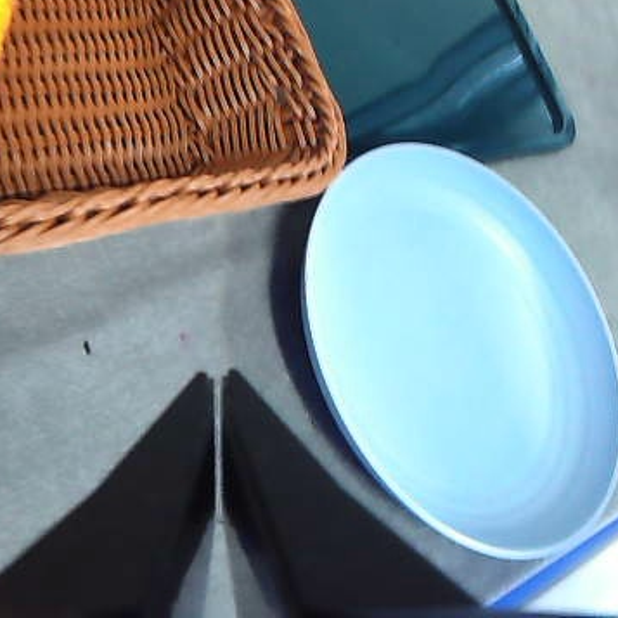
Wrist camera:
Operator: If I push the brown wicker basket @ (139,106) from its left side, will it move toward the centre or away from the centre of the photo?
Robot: toward the centre
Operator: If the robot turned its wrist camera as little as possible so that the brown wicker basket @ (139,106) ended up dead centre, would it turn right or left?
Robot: left
